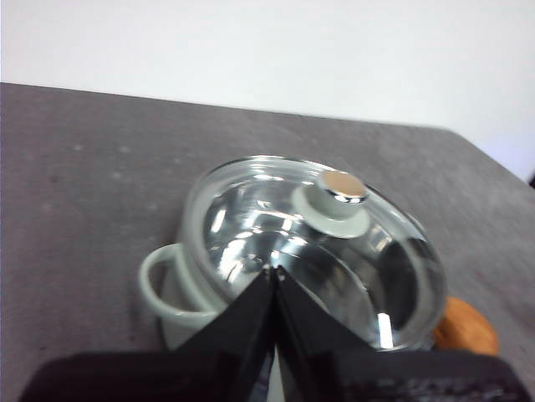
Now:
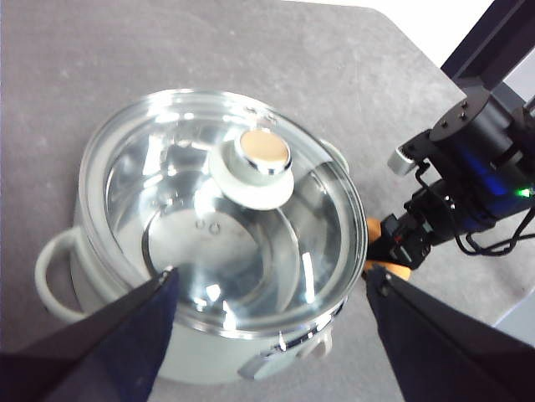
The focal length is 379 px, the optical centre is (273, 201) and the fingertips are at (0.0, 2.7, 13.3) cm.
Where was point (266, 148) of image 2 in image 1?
[344, 184]
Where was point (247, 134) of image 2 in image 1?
[327, 172]
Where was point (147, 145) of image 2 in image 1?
[241, 199]
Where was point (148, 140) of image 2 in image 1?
[242, 194]
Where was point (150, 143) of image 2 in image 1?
[243, 198]
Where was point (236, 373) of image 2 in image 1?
out of view
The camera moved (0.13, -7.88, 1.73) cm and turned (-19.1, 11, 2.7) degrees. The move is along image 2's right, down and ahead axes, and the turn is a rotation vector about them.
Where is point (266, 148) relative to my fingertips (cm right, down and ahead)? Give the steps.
Same point in image 1: (344, 184)
Lens distortion: small
With the camera's turn undone = (344, 184) rotated by (19.1, -11, -2.7) degrees = (268, 50)
Shift in y = 50 - 148 = -98 px
Pixels from centre = 50 - 201 = -151 px
Depth = (focal length * move down - pixels from centre * move ahead) / shift = (379 * (-7.88) - (-151) * 1.73) / (-98) = (-2986.52 - (-261.23)) / (-98) = -2725.29 / (-98) = 27.8 cm
Right of the camera = (x - centre x) * depth / focal length = (266 - 273) * 27.8 / 379 = -0.5 cm
Down from the camera = (y - centre y) * depth / focal length = (148 - 201) * 27.8 / 379 = -3.9 cm
Offset = (right, down, depth) - fingertips = (-0.5, -3.9, 27.8) - (0.0, 2.7, 13.3) = (-0.5, -6.6, 14.5) cm
Would closing now pinch that exact spot? no
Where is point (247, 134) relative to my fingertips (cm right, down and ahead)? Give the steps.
Same point in image 1: (327, 172)
Lens distortion: small
With the camera's turn undone = (327, 172) rotated by (19.1, -11, -2.7) degrees = (250, 36)
Shift in y = 36 - 134 = -98 px
Pixels from centre = 36 - 201 = -165 px
Depth = (focal length * move down - pixels from centre * move ahead) / shift = (379 * (-7.88) - (-165) * 1.73) / (-98) = (-2986.52 - (-285.45)) / (-98) = -2701.07 / (-98) = 27.6 cm
Right of the camera = (x - centre x) * depth / focal length = (247 - 273) * 27.6 / 379 = -1.9 cm
Down from the camera = (y - centre y) * depth / focal length = (134 - 201) * 27.6 / 379 = -4.9 cm
Offset = (right, down, depth) - fingertips = (-1.9, -4.9, 27.6) - (0.0, 2.7, 13.3) = (-1.9, -7.6, 14.3) cm
Would closing now pinch that exact spot? no
